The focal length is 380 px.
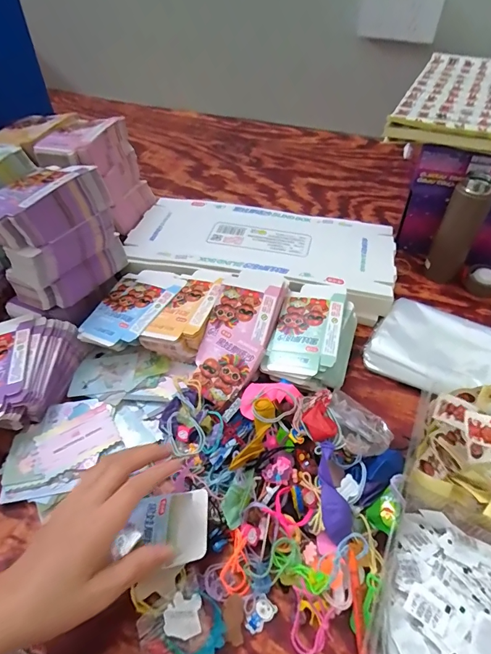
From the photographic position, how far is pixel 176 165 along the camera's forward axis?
37.73 inches

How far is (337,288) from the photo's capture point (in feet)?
1.741

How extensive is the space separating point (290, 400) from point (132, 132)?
2.931 ft

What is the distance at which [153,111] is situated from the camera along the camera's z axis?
1.240 m

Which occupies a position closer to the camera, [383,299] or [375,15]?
[383,299]

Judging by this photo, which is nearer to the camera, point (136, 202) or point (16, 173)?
point (16, 173)

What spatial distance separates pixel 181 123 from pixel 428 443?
120.2 cm

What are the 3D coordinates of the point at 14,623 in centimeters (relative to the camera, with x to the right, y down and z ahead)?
(-15.8, 20.2, 26.9)

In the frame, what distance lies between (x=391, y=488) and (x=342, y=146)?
0.949m

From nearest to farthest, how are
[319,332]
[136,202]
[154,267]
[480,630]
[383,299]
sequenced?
1. [480,630]
2. [319,332]
3. [383,299]
4. [154,267]
5. [136,202]

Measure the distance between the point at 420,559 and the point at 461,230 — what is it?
0.471 meters

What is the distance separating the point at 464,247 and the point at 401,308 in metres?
0.160

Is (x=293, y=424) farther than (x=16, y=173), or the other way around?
(x=16, y=173)

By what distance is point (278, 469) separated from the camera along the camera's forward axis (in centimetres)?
40.1

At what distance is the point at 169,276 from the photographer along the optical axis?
590 millimetres

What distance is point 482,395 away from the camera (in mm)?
420

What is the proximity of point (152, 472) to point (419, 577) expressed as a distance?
0.837ft

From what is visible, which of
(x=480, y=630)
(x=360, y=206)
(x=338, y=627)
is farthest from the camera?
(x=360, y=206)

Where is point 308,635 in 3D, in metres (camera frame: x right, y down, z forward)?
(0.057, 0.278, 0.347)

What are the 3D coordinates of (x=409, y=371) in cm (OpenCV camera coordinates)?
(22.4, 6.1, 51.0)

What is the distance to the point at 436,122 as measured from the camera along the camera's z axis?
548mm

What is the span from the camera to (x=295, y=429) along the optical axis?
0.423m

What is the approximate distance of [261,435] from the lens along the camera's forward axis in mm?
409
